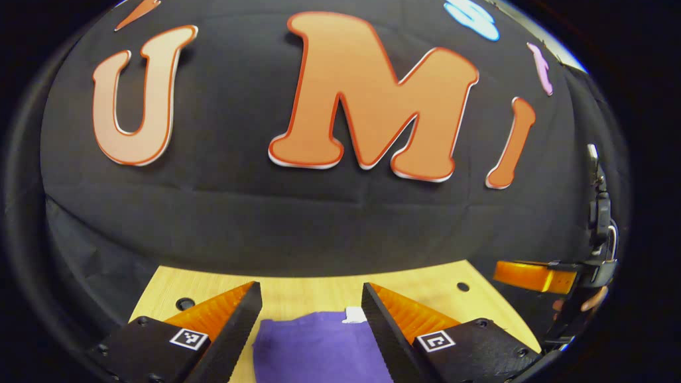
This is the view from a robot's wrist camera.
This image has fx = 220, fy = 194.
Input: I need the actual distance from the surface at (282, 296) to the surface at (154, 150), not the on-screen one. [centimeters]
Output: 48.8 cm
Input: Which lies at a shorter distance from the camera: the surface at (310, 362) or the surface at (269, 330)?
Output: the surface at (310, 362)
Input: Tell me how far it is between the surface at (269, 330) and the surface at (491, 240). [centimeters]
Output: 80.0 cm
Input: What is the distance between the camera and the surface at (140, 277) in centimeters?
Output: 39.4 cm
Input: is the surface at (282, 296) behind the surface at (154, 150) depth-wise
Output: yes
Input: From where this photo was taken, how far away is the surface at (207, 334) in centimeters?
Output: 6.3 cm
